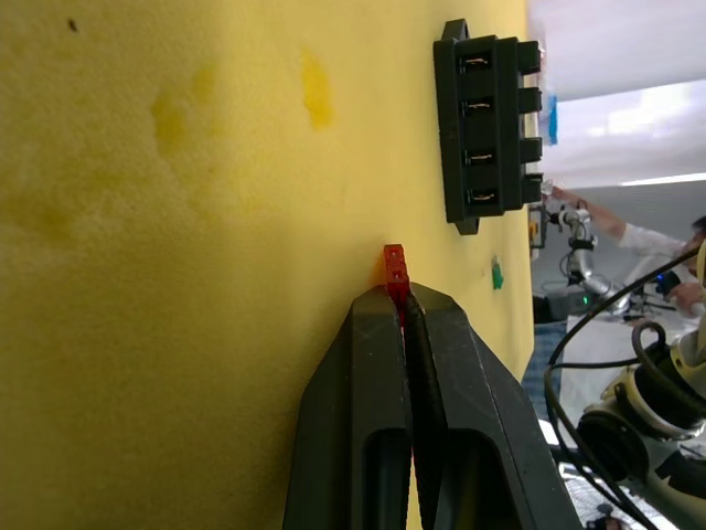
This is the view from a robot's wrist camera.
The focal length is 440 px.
Any idea how far the surface at (491, 165) is from the surface at (173, 92)? Measure in cm.
approximately 14.5 cm

If I'm looking through this camera, how far away is the surface at (175, 284)? Measure in cm.
approximately 6.1 cm

The surface at (292, 75) further away than the surface at (491, 165)? (Y/N)
N

So how far away from us is the surface at (363, 389) in this picture? Measure in cm.
approximately 6.3 cm

So which is further, the surface at (501, 212) or the surface at (173, 92)?
the surface at (501, 212)

Give the 3D distance separating the surface at (292, 75) and the surface at (363, 389). Measure in cm.
approximately 5.8 cm

what depth is the surface at (380, 350) at
Measure in cm.
approximately 7.0 cm

Find the real distance, not the image one, between the surface at (175, 284) and the surface at (380, 350). Measure in cm.
approximately 3.3 cm

